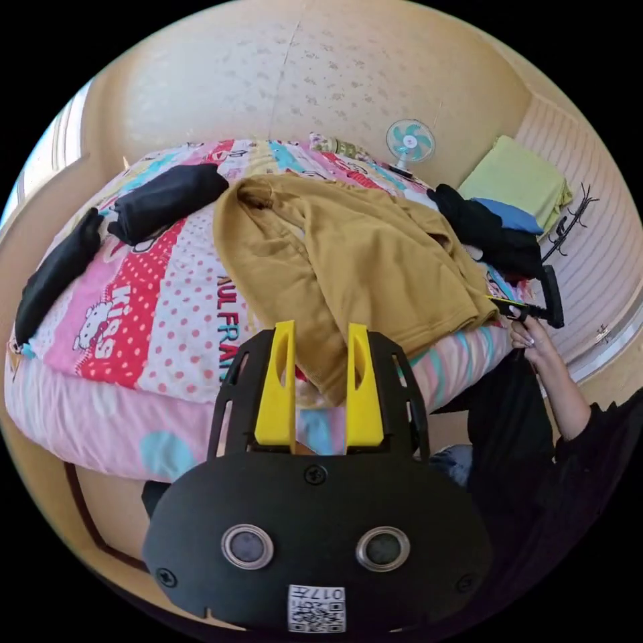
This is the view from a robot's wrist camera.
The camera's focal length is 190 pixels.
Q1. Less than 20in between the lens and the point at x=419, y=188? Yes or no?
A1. No

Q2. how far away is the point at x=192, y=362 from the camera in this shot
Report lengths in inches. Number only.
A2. 6.1

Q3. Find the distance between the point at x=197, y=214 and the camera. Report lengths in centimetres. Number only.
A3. 29.5

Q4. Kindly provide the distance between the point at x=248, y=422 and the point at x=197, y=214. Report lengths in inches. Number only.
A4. 16.7

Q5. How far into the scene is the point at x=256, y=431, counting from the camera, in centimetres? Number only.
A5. 6.2

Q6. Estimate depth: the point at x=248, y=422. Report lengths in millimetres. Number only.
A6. 65

